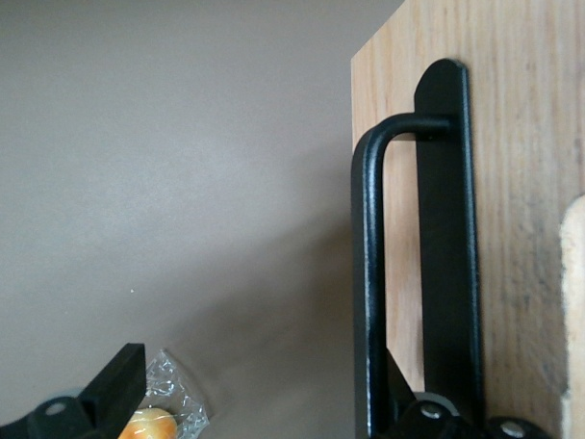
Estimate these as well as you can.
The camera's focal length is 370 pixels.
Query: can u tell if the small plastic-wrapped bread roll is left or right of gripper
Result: Hmm, left.
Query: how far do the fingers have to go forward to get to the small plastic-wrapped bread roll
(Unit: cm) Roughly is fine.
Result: Around 14 centimeters forward.
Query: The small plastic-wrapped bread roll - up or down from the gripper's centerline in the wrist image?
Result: Head down to aim at the small plastic-wrapped bread roll.
